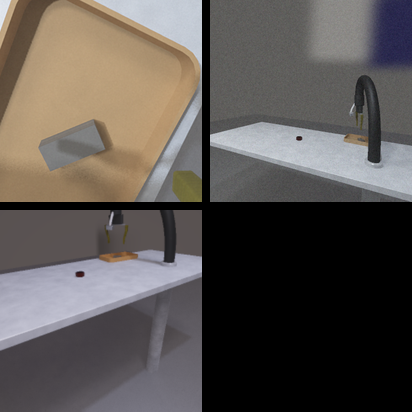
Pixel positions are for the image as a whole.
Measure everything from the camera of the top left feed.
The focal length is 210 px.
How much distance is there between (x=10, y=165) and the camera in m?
0.20

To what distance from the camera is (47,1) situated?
170mm

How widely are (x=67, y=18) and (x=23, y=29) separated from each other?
0.04 metres

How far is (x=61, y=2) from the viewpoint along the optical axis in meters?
0.17

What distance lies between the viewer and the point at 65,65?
183 mm

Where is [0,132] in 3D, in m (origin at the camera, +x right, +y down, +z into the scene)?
(-0.093, 0.029, 0.190)

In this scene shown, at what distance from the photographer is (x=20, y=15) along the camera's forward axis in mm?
166

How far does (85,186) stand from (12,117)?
0.324 feet

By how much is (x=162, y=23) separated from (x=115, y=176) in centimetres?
15.1

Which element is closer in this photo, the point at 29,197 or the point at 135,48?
the point at 135,48

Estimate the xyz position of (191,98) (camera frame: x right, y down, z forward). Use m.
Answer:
(0.087, -0.002, 0.205)

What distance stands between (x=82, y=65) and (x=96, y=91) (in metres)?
0.03

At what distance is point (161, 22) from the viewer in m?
0.19

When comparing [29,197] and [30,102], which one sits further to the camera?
[29,197]

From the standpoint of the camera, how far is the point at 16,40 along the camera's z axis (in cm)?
17.4

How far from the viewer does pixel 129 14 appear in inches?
7.16
